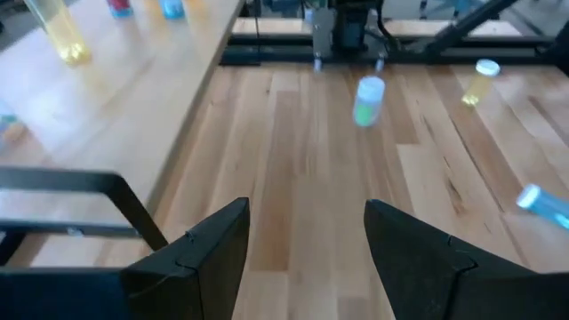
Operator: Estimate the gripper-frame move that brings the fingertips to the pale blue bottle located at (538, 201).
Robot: right by 24.4cm / down by 8.0cm / forward by 16.2cm
